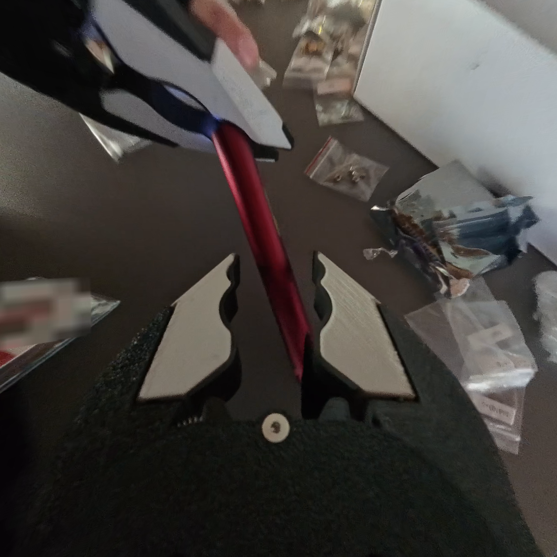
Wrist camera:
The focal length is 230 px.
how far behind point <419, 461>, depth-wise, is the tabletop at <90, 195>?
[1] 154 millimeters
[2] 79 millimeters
1
